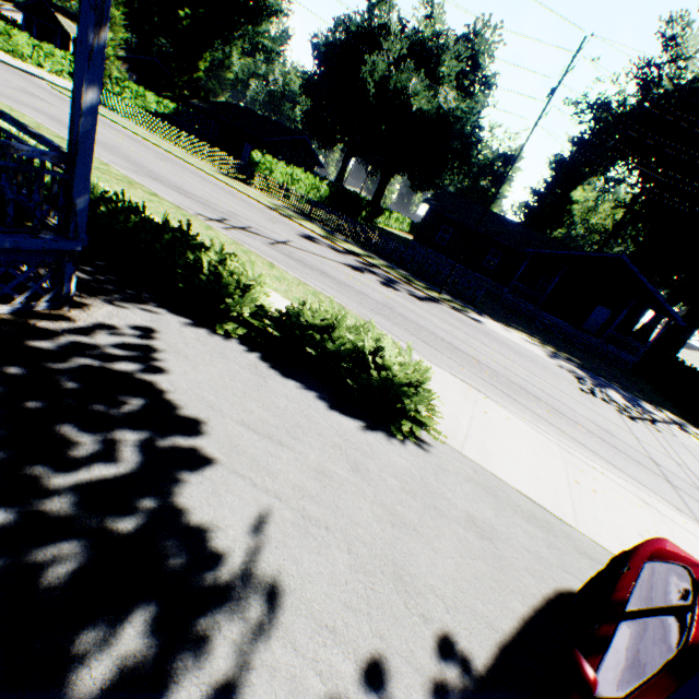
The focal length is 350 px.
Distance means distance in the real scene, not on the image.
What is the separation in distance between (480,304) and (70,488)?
23.8 m

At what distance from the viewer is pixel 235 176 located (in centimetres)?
2548

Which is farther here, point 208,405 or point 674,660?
point 208,405

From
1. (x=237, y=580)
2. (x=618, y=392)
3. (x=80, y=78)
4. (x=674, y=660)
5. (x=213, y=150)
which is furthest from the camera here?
(x=213, y=150)

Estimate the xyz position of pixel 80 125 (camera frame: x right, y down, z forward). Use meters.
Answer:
(-3.12, -2.60, 4.05)

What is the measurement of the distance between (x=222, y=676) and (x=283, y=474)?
1897mm

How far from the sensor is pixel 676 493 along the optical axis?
351 inches

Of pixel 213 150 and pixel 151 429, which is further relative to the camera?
pixel 213 150

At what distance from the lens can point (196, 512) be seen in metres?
3.31

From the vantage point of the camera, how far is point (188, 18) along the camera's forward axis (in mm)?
49312

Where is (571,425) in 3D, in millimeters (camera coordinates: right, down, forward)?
(6364, 2174, 10008)

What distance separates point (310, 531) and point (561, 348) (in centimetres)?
2284

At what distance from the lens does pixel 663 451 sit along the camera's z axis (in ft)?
38.4

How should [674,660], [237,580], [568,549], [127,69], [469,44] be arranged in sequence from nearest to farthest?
[674,660] → [237,580] → [568,549] → [469,44] → [127,69]

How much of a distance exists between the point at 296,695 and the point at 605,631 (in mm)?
2400

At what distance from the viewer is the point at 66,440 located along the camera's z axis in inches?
133

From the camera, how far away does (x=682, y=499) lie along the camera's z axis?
8.68 m

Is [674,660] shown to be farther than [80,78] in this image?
No

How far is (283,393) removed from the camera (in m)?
5.52

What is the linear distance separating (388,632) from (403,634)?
6.2 inches

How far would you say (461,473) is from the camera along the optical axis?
224 inches

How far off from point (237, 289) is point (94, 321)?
2191mm

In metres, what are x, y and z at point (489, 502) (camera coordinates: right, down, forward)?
(2.15, 2.35, 5.35)
